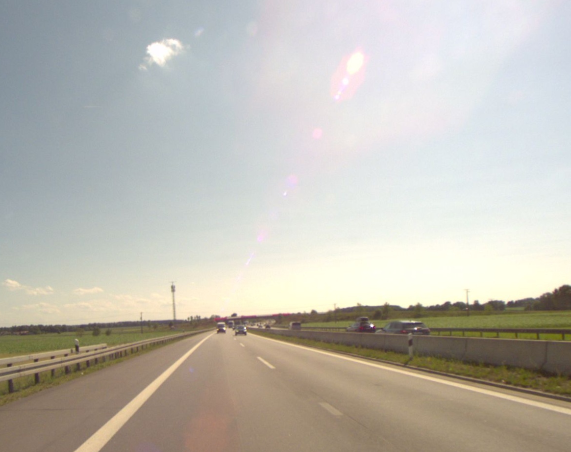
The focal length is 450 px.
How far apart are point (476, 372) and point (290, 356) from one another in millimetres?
10529

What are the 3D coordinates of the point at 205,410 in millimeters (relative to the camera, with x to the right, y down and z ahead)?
(-1596, 3617, 8317)

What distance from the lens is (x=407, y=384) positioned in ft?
38.9

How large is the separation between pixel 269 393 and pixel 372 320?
34.0 meters

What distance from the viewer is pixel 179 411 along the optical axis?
784 cm

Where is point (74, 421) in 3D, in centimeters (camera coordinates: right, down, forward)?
(-377, 340, 701)

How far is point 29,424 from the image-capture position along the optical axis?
6.78m

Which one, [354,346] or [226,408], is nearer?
[226,408]

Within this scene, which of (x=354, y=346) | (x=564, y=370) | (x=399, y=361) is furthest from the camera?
(x=354, y=346)

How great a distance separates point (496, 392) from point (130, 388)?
29.9 feet

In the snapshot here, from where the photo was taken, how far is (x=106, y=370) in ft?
53.8

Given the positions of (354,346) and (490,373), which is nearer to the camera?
(490,373)

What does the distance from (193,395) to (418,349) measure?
439 inches

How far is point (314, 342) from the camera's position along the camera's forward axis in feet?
106

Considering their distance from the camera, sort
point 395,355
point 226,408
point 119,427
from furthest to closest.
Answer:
point 395,355, point 226,408, point 119,427

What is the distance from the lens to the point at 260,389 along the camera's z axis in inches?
432

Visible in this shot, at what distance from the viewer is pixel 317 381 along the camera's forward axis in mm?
12396

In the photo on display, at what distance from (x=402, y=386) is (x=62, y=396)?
8595mm

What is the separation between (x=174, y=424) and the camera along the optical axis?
22.8 feet

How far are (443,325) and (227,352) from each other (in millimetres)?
11720

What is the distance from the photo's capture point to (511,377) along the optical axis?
11832 millimetres

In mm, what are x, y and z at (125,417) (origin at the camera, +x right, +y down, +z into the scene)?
(-3037, 3530, 7593)

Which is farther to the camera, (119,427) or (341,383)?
(341,383)
